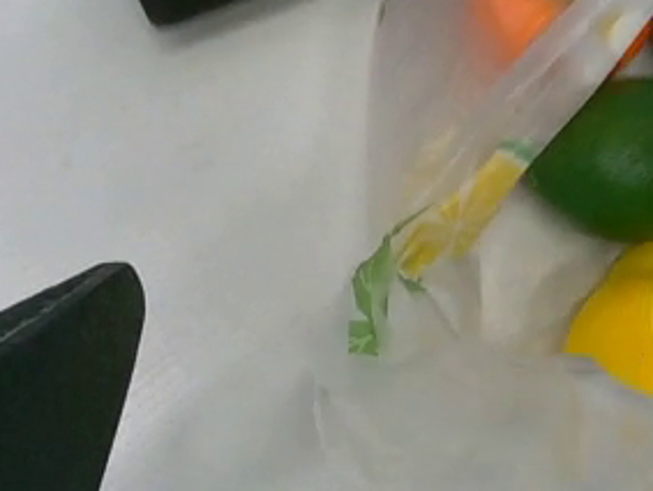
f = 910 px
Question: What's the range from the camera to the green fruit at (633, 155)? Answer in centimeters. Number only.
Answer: 33.9

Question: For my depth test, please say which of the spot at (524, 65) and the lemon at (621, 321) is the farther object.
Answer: lemon at (621, 321)

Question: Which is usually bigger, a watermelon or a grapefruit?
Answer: A watermelon.

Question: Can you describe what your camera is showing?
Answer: My camera shows a translucent plastic bag with a yellow and green print lying on a pale surface, with colourful fruit-like items at the right and parts of my dark gripper at the left.

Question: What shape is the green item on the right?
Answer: It looks rounded, with a smooth curved outline.

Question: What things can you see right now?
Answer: I can see a printed plastic bag, a green fruit, a yellow fruit, something orange, and my dark gripper fingers on a pale surface.

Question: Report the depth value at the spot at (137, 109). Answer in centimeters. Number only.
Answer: 37.2

